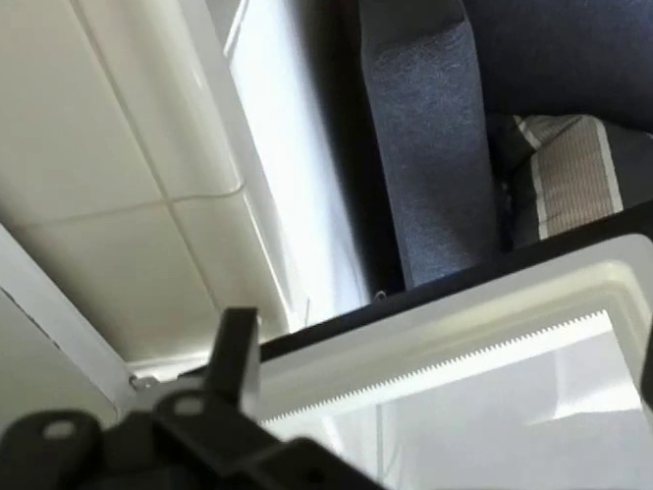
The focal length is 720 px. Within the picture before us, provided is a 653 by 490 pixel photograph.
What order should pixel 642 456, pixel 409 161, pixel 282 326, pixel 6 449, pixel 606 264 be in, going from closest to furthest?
pixel 6 449, pixel 642 456, pixel 606 264, pixel 282 326, pixel 409 161

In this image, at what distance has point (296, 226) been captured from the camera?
2.257ft

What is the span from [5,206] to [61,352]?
0.359 feet

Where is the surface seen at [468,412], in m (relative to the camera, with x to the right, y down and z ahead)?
(0.094, 0.112, 0.479)

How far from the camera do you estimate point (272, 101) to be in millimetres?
668

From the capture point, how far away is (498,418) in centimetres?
47.2

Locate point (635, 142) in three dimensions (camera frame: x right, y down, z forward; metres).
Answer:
(0.396, -0.131, 0.934)

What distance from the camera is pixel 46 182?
1.566ft

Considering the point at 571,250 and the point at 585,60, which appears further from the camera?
the point at 585,60

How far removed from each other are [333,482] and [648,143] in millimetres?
956

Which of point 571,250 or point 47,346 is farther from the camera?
point 47,346

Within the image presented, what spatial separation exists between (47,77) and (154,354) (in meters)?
0.246

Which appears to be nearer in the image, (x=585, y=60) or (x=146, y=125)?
(x=146, y=125)

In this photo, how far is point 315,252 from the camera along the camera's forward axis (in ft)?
2.483

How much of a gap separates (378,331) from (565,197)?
475mm

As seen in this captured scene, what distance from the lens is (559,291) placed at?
17.50 inches

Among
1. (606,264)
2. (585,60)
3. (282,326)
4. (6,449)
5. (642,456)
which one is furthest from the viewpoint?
(585,60)

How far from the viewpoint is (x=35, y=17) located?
0.404 metres

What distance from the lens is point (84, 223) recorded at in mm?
498

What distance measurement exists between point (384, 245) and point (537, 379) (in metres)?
0.715

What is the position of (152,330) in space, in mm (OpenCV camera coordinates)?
(-137, 67, 563)

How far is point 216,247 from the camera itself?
506mm

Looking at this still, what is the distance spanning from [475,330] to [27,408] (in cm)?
34.7
